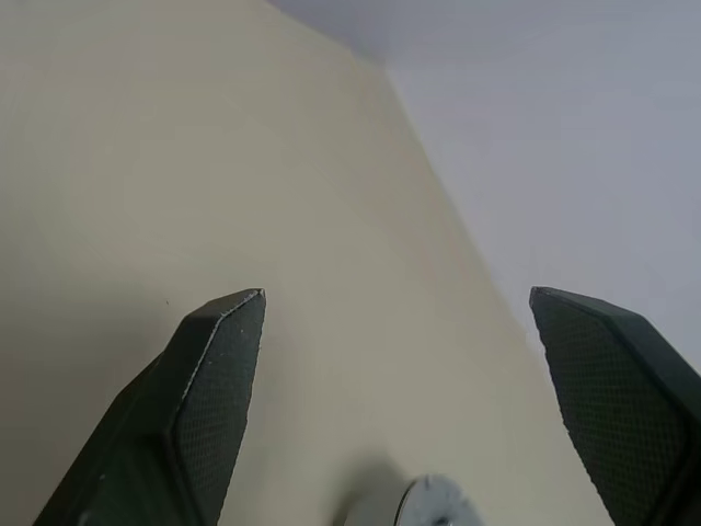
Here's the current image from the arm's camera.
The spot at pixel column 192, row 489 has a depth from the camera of 2.4in.
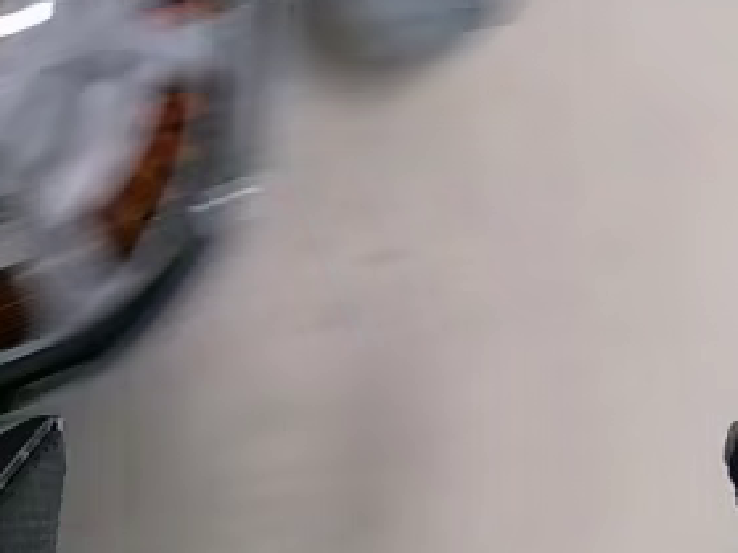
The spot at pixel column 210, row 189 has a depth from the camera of 5.1in.
